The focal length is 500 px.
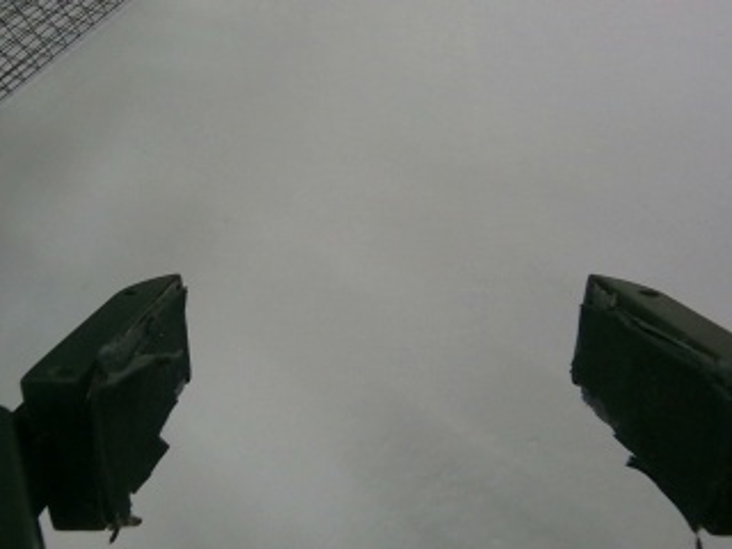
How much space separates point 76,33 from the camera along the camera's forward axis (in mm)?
350

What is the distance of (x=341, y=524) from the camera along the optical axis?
156mm

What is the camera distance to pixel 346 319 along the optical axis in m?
0.194

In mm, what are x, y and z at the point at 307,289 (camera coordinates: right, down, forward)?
(-24, 6, 204)

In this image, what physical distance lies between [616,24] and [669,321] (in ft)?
0.768

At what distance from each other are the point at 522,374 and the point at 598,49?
174mm

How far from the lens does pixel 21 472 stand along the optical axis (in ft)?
0.176

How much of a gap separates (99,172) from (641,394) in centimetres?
27.6

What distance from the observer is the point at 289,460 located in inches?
6.65

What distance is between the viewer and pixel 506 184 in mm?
214

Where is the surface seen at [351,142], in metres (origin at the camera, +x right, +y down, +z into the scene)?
(-0.008, -0.064, 0.243)

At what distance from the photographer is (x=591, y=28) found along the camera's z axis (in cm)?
25.7

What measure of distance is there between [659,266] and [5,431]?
0.196 meters

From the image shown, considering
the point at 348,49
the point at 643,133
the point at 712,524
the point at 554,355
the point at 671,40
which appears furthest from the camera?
the point at 348,49

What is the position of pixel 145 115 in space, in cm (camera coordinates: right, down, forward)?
(-13.0, -9.4, 28.5)

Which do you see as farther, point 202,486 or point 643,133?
point 643,133

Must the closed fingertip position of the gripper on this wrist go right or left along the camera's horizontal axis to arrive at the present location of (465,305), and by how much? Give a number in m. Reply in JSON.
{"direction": "right", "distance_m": 0.034}

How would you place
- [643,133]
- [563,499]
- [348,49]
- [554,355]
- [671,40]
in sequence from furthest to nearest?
[348,49] → [671,40] → [643,133] → [554,355] → [563,499]

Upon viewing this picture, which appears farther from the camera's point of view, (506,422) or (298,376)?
(298,376)

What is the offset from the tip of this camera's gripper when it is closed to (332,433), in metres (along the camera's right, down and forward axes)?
(-0.014, 0.048, 0.059)

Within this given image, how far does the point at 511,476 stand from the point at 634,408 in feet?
0.264

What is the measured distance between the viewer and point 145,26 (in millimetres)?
339

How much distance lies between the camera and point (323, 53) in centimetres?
28.5

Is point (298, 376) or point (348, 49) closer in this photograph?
point (298, 376)

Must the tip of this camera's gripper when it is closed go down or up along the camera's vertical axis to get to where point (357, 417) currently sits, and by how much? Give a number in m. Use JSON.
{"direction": "down", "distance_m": 0.043}

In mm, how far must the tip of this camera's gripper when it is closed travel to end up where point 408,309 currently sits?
80

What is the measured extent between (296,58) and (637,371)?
0.862ft
